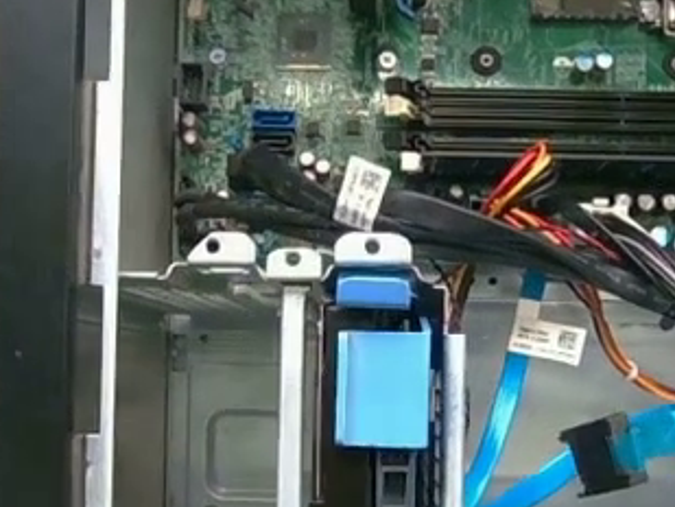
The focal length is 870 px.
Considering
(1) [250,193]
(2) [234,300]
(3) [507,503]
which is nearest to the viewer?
(3) [507,503]

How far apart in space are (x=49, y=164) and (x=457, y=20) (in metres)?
0.21

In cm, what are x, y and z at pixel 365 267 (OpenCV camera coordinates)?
(0.7, 0.4, 19.9)

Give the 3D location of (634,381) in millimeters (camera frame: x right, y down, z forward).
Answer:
(113, 49, 325)

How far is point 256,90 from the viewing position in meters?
0.35

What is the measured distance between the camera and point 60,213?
18.4 centimetres

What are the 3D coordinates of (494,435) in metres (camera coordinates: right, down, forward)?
(0.053, 0.061, 0.285)

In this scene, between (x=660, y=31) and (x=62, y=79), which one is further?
(x=660, y=31)

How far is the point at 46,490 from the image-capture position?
0.18 m

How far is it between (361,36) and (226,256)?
0.18m

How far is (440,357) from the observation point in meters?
0.21

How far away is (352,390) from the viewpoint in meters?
0.19

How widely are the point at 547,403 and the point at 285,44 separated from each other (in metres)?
0.18

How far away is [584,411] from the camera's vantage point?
13.54 inches

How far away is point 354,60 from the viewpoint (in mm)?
348

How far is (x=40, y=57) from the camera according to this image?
188mm

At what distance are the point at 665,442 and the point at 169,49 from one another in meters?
0.24

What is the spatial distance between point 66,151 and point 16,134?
0.037 feet

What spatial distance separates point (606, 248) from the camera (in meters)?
0.28

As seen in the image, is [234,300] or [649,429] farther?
[234,300]

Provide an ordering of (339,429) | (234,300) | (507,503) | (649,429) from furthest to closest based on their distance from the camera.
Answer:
(234,300)
(507,503)
(339,429)
(649,429)

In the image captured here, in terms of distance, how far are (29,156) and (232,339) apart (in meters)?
0.17

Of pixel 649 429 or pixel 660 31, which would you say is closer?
pixel 649 429
